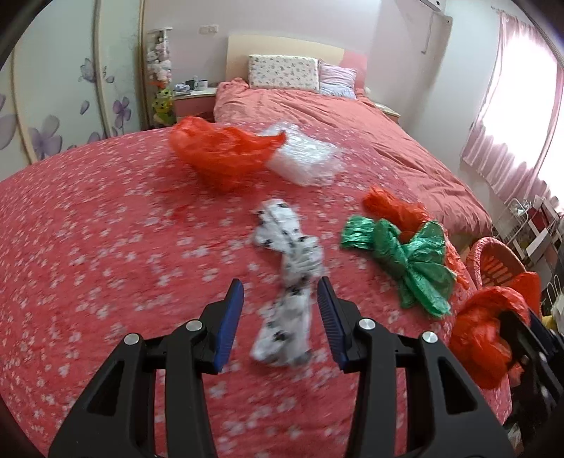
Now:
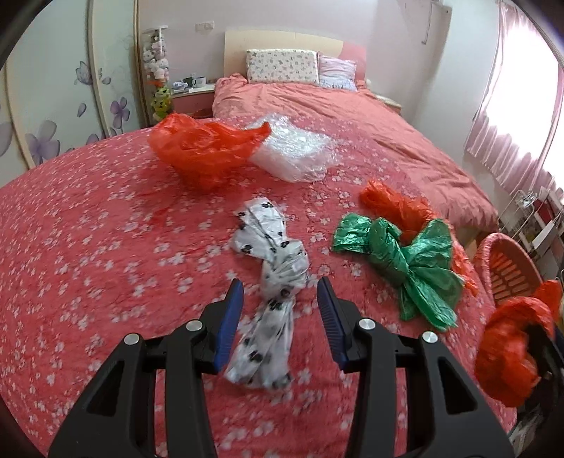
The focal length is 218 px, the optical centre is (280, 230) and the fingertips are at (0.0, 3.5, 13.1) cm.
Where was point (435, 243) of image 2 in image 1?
[430, 242]
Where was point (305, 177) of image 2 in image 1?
[315, 182]
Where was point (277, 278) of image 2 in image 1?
[297, 267]
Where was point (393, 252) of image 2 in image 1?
[394, 248]
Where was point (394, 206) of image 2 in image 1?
[393, 210]
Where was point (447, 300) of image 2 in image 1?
[442, 292]
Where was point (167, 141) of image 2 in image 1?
[190, 142]
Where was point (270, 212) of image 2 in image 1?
[286, 212]
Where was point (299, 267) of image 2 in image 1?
[316, 258]
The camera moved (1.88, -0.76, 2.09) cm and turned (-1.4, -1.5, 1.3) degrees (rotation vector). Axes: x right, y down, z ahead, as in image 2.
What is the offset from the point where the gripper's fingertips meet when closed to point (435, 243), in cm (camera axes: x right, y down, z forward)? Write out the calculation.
Match in image 1: (430, 242)
Lens distortion: too large to triangulate
Depth ≈ 15.0 cm
Right of the camera ≈ 13.1 cm
Down from the camera ≈ 1.1 cm
From the fingertips = (right, down, depth) − fingertips = (13.1, 1.1, 15.0) − (0.0, 3.5, 13.1) = (13.1, -2.4, 1.9) cm
Is that point where the fingertips would close? no
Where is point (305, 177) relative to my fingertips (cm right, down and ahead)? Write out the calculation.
Match in image 1: (315, 182)
Lens distortion: small
Corrected for the turn = (315, 182) rotated by (1.4, 1.5, -1.3) degrees = (320, 175)
Parallax in x = 320 − 305 = 15 px
Pixels from centre = 320 − 280 = 40 px
Depth = (focal length × move right − pixels from centre × move ahead) / parallax = (218 × 1.88 − 40 × 2.09) / 15 = (409.84 − 83.6) / 15 = 326.24 / 15 = 21.7 cm
Right of the camera = (x − centre x) × depth / focal length = (305 − 280) × 21.7 / 218 = 2.5 cm
Down from the camera = (y − centre y) × depth / focal length = (177 − 230) × 21.7 / 218 = -5.3 cm
From the fingertips = (right, down, depth) − fingertips = (2.5, -5.3, 21.7) − (0.0, 3.5, 13.1) = (2.5, -8.8, 8.6) cm
Is that point where the fingertips would close? no
